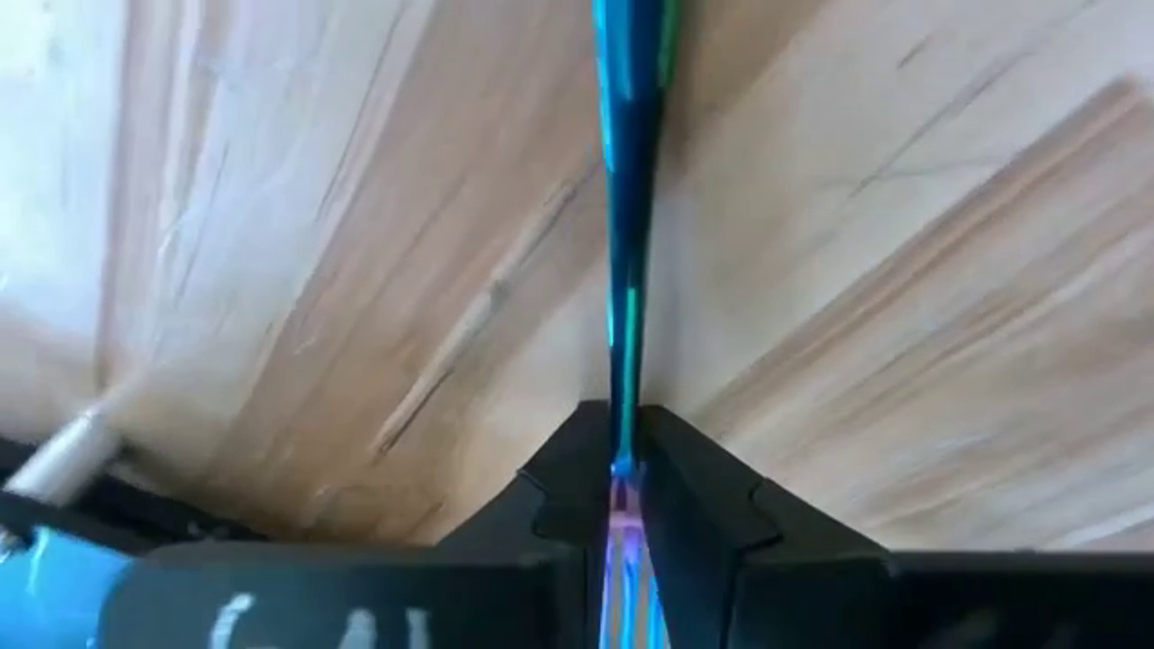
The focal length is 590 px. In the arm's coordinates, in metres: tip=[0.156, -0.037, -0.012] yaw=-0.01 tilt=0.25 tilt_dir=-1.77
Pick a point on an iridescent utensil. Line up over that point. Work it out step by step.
Iridescent utensil: at (628, 217)
Going straight down, the gripper lands at: (634, 408)
Error right in the picture: about -0.003 m
Error up in the picture: about 0.043 m
Picture right, in the arm's axes = (cos(yaw), sin(yaw)) = (cos(-0.01), sin(-0.01)) = (1.000, -0.010)
Picture up, in the arm's axes = (-sin(yaw), cos(yaw)) = (0.010, 1.000)
Move = error right * picture right + error up * picture up = -0.003 * (1.000, -0.010) + 0.043 * (0.010, 1.000) = (-0.003, 0.043) m
Target = tip + move = (0.156, -0.037) + (-0.003, 0.043) = (0.153, 0.006) m
Distance to move = sqrt((-0.003)^2 + 0.043^2) = 0.043 m
Lined up before moving (within 0.02 m)? 0.043 >= 0.02, so no
